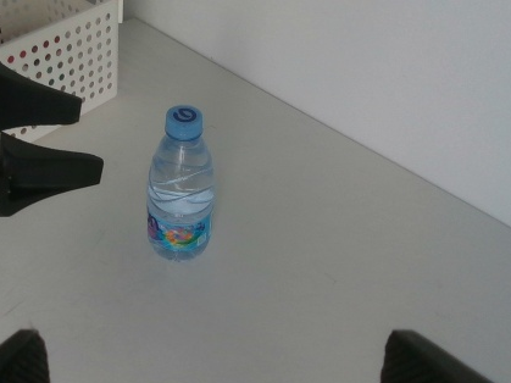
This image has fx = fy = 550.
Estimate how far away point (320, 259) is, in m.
0.57
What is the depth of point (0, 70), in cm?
38.8
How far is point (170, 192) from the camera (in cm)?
47.7
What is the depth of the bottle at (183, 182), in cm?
49.3
